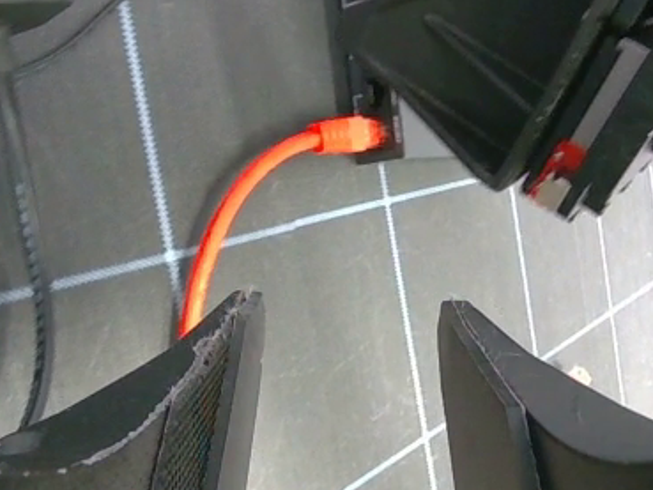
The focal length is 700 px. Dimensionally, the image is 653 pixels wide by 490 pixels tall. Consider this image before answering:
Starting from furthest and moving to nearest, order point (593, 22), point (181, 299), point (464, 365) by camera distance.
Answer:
point (181, 299) → point (593, 22) → point (464, 365)

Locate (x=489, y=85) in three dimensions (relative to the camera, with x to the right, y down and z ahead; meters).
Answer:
(0.045, -0.044, 0.187)

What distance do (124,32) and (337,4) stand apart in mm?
100

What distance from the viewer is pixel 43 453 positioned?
6.9 cm

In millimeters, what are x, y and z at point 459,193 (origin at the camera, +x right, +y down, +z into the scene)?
(65, -25, 338)

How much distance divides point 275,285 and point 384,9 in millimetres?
105

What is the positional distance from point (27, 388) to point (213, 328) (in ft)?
0.321

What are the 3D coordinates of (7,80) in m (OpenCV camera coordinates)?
(-0.080, -0.042, 0.177)

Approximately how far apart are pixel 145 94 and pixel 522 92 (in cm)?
11.7

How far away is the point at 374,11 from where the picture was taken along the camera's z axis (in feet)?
0.679

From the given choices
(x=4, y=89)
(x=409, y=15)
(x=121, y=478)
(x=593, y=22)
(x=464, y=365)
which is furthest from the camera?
(x=409, y=15)

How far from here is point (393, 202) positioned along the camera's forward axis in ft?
1.000

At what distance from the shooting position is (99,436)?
7.8 centimetres

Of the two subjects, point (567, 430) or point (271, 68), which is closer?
point (567, 430)

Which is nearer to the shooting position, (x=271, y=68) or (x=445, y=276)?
(x=271, y=68)

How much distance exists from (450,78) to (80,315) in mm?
126

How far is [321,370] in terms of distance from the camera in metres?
0.269

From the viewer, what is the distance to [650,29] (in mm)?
151

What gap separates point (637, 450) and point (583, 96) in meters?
0.115

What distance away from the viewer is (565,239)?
0.412 m

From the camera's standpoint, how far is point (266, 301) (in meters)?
0.253

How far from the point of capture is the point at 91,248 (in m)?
0.208

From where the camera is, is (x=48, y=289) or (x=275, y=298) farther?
(x=275, y=298)
